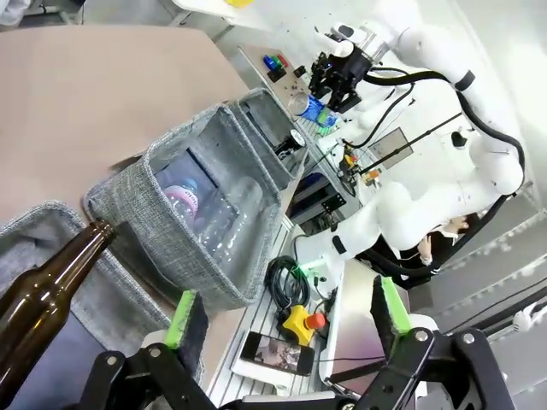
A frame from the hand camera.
Please report the distance between the lens and the point at x=207, y=182. [mm]
Maybe 545mm.

Camera distance of the point at x=148, y=32? [mm]
It's roughly 632mm from the lens.

From this vantage point, how far off is the point at x=536, y=249? [mm]
The depth is 2387mm.

Let me know whether the point at x=244, y=209 is farther from the camera than 800mm. Return a boolean.
False

